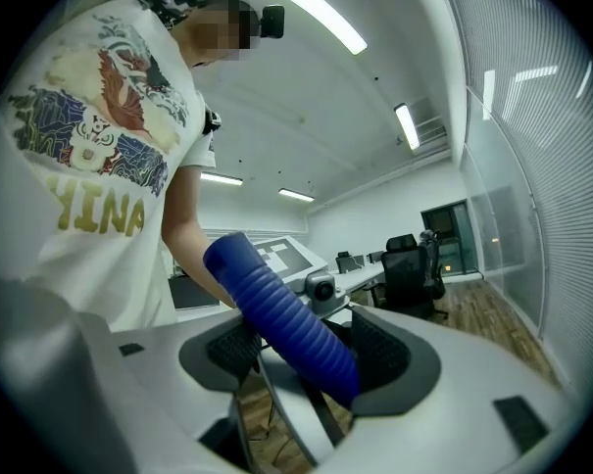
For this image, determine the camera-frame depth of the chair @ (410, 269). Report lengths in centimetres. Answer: Approximately 132.3 cm.
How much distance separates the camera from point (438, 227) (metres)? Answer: Approximately 2.863 m.
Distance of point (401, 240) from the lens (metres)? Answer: Approximately 1.487 m.
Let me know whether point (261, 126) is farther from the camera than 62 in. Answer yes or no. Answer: Yes.
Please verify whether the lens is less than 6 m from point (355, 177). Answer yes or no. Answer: Yes.
